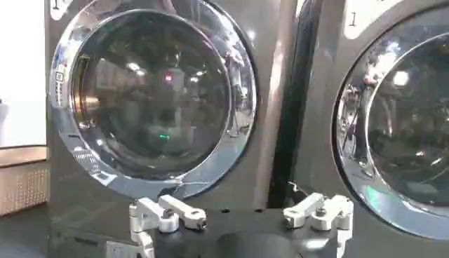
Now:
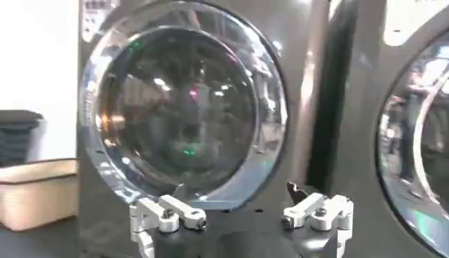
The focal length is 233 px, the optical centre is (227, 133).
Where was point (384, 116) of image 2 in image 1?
[341, 102]
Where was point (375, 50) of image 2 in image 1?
[335, 44]
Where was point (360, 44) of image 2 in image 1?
[323, 38]
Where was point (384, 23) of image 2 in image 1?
[342, 20]
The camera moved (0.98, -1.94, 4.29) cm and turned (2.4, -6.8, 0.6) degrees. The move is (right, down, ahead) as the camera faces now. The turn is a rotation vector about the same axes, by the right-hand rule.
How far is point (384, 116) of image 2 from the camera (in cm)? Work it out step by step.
Same point in image 1: (341, 102)
Lens distortion: small
Without the rotation = (341, 102) rotated by (-2.4, 6.8, -0.6) degrees = (377, 109)
Parallax in x = 377 - 384 = -7 px, too small to triangulate
Depth ~ 46.1 cm
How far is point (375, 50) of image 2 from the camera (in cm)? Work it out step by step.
Same point in image 1: (335, 44)
Lens distortion: small
Without the rotation = (335, 44) rotated by (-2.4, 6.8, -0.6) degrees = (368, 48)
Parallax in x = 368 - 375 = -7 px, too small to triangulate
Depth ~ 45.8 cm
